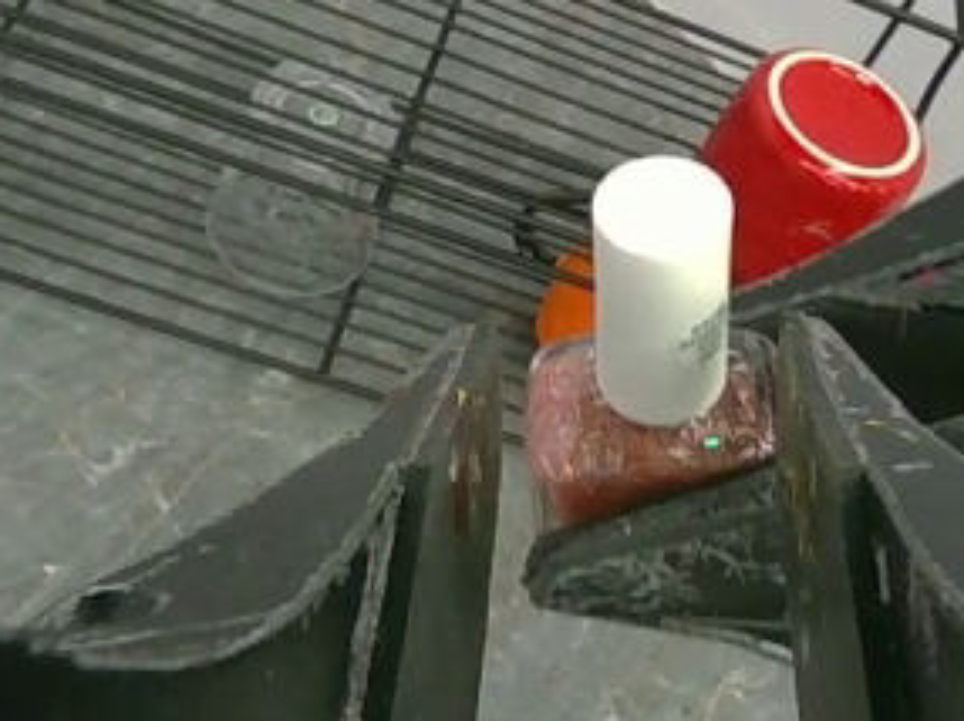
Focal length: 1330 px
**How far from the camera would you say the red cup at (814,149) is?**
I'd estimate 52.3 centimetres.

**Check whether the width of the white cylindrical cap at (662,210) is under 3 centimetres. (Y/N)**
Y

**Range to the white cylindrical cap at (662,210)?**
Its depth is about 14.2 centimetres.

